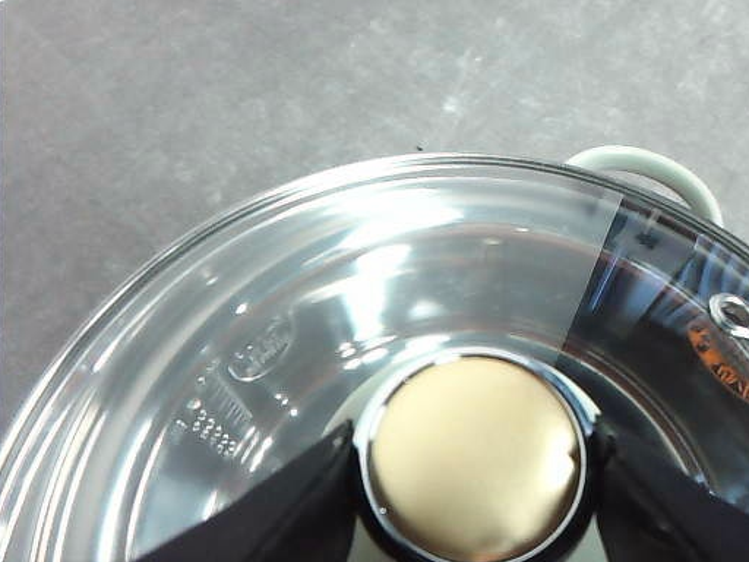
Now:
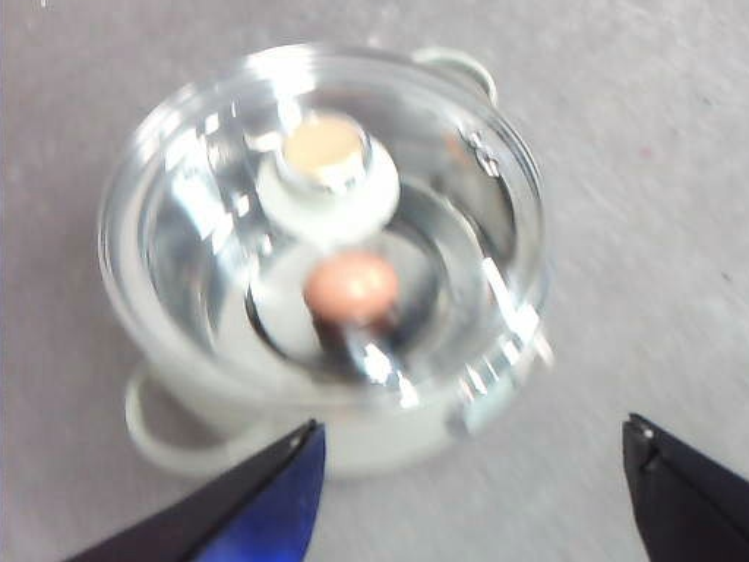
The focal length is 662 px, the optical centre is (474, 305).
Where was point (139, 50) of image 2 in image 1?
[121, 139]
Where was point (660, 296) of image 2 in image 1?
out of view
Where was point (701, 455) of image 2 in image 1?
on the gripper
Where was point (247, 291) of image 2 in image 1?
hidden
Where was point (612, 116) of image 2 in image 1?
out of view
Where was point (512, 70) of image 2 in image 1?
[651, 135]
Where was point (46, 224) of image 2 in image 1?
out of view
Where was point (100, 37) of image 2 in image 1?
[64, 123]
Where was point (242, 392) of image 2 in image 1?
out of view
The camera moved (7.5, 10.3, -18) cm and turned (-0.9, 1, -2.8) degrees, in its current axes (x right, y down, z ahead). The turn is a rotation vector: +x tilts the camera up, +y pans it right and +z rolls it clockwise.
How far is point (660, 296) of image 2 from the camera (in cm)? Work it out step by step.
In image 1: out of view, so can't triangulate
Depth by eye: about 51.8 cm
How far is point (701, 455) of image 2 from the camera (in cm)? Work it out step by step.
In image 1: it moves with the camera, so can't triangulate
Depth by eye: about 11.2 cm
